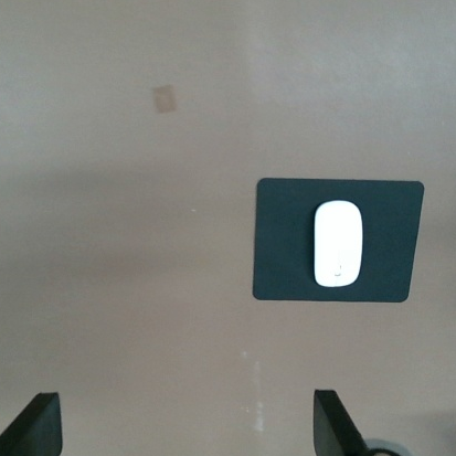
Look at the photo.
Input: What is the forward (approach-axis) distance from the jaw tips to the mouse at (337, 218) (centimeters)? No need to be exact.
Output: 37 cm
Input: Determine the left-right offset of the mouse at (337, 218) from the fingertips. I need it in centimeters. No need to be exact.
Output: right: 16 cm
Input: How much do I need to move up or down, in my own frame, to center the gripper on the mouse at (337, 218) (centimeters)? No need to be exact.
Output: up: 5 cm
